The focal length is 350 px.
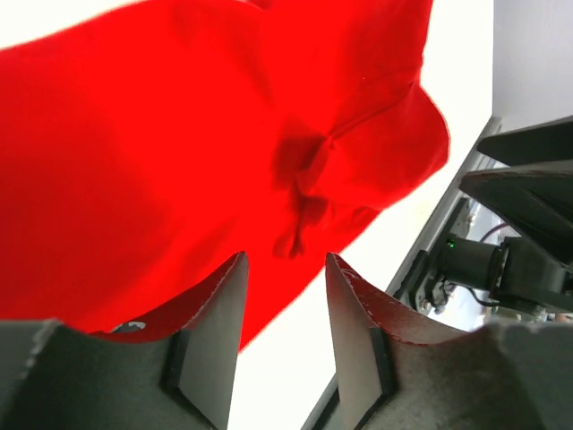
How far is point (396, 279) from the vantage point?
1.346ft

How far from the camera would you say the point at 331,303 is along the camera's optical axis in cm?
12.8

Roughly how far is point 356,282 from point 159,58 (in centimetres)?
11.4

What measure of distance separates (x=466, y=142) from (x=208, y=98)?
0.458 meters

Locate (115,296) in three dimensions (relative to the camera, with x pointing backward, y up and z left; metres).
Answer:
(-0.145, -0.031, 0.072)

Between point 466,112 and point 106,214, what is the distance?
48.4cm

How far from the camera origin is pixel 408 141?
0.255 metres

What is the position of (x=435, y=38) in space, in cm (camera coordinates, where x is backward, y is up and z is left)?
(-34.2, 17.9, -14.5)

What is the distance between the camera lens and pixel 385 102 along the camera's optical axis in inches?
9.64

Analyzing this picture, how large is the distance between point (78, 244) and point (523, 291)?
456 millimetres

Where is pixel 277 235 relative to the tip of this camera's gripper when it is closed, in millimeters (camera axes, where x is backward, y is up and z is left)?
(-63, 8, 5)

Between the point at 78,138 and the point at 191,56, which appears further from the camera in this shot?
the point at 191,56

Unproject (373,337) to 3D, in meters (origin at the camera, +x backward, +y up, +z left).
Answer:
(-0.066, -0.022, -0.016)

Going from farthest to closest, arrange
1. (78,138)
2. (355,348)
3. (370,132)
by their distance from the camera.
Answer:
(370,132) > (78,138) > (355,348)

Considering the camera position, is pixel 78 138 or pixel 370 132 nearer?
pixel 78 138

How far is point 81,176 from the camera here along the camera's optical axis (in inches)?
4.95

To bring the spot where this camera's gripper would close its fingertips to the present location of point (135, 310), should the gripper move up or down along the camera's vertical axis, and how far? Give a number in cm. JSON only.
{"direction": "down", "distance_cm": 2.2}

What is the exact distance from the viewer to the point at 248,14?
15.5 cm

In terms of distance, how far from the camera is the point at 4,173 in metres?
0.109

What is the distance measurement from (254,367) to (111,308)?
11.9cm

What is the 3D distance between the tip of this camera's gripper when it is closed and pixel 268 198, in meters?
0.060

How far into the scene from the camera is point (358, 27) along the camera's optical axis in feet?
0.733

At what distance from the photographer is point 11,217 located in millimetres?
114

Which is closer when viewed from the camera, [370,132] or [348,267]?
[348,267]

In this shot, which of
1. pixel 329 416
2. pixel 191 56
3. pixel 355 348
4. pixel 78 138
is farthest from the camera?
pixel 329 416

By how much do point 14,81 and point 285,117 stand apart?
12.3 centimetres

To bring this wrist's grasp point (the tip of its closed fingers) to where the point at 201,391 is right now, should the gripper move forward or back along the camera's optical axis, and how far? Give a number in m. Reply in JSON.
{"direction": "back", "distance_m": 0.074}
